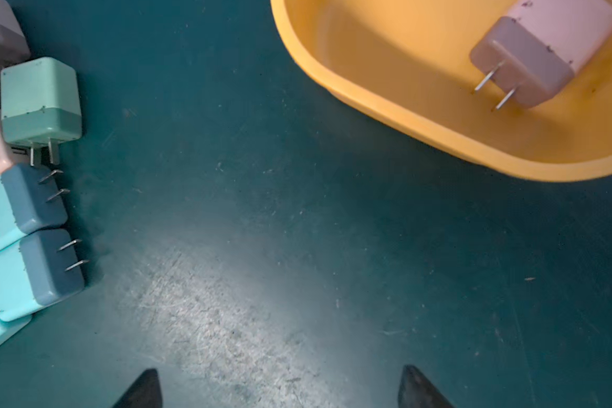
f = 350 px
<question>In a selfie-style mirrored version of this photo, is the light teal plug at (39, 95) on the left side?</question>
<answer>No.</answer>
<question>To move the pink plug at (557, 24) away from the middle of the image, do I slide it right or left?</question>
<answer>Right.</answer>
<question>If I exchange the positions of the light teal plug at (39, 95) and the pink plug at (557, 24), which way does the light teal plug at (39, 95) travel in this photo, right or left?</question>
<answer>Right.</answer>
